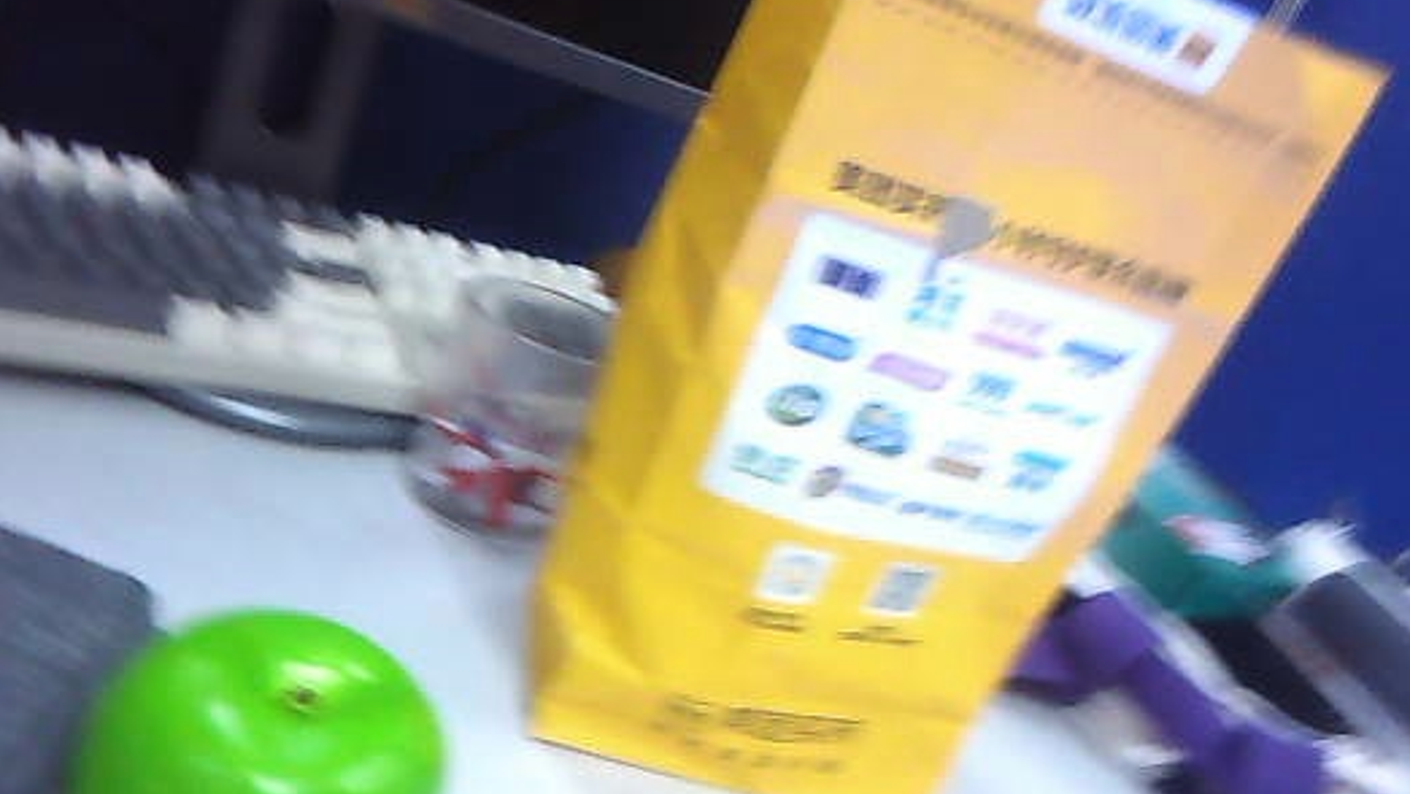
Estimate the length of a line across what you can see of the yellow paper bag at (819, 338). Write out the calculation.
Real size ≈ 16.6 cm
Edge pixels: (639, 255), (1129, 482)
Apparent size = √((1129 - 639)² + (482 - 255)²) = 540 px
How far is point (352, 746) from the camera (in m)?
0.264
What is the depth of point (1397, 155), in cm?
82.1
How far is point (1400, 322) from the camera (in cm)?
80.9
